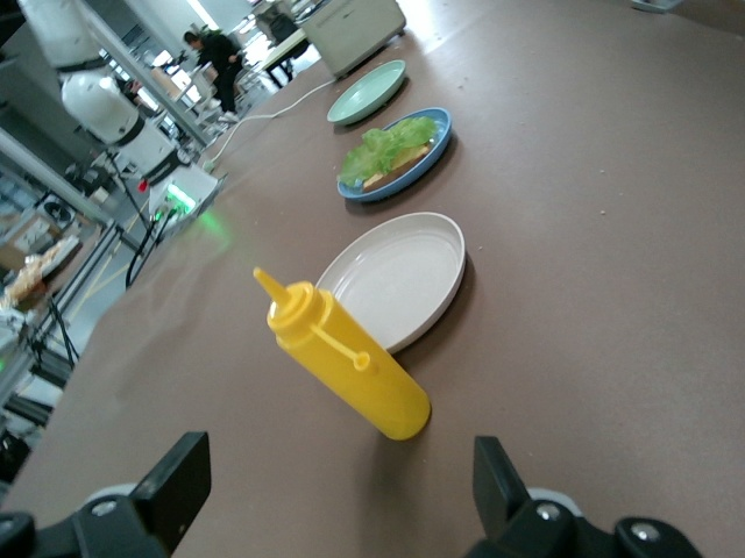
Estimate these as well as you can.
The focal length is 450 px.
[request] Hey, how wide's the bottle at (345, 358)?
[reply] About 4.5 centimetres.
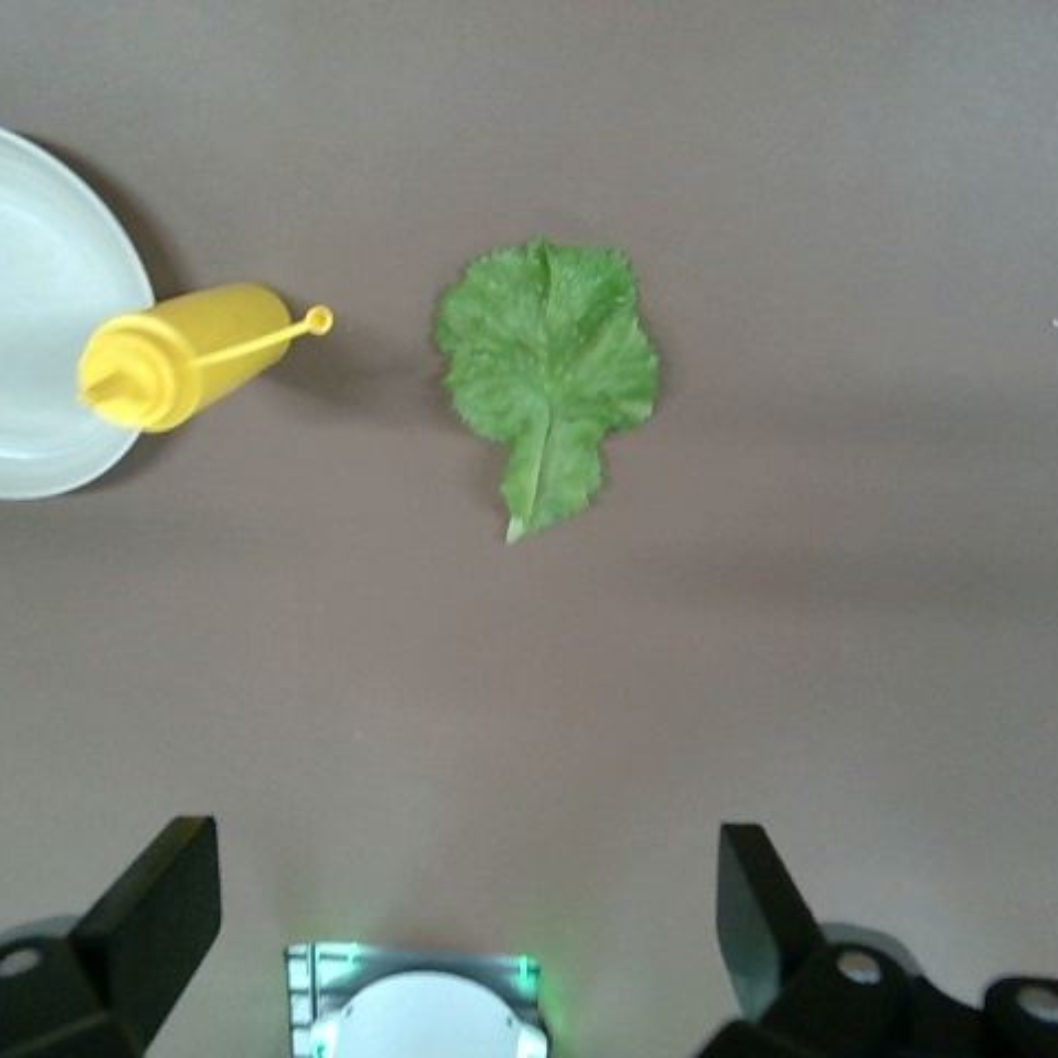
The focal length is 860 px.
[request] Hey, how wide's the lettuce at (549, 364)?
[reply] About 11.0 centimetres.
